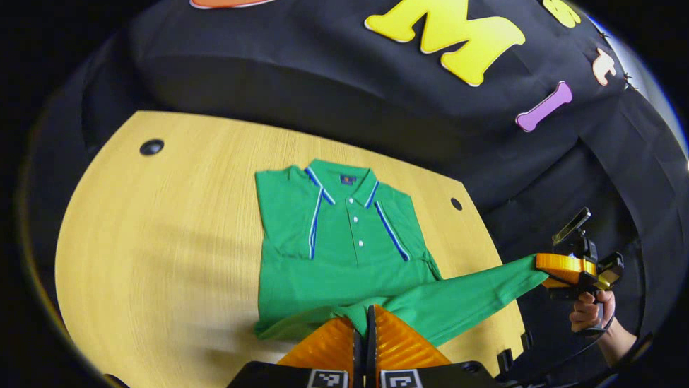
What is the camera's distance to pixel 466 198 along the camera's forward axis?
70.5 centimetres

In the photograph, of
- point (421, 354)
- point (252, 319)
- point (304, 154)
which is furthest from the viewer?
point (304, 154)

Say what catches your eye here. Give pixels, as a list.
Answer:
- light wood table (151, 257)

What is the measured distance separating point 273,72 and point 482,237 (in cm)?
74.6

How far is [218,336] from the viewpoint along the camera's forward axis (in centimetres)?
18.7

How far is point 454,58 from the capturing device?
384 millimetres

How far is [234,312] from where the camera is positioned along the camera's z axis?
22.1 cm

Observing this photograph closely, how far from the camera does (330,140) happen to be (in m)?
0.569

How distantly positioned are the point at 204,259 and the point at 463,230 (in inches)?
24.15

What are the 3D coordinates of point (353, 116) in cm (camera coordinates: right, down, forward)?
(1.8, -21.1, 51.5)

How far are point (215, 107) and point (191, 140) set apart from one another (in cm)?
10.9

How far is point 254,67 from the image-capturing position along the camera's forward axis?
0.367m

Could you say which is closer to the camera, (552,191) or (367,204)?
(367,204)

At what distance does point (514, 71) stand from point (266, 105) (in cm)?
63.8

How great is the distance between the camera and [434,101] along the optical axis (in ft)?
1.585

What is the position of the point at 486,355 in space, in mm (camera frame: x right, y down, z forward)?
(287, 374, 281)

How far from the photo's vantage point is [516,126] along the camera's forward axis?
0.536 metres

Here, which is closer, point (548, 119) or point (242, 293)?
point (242, 293)
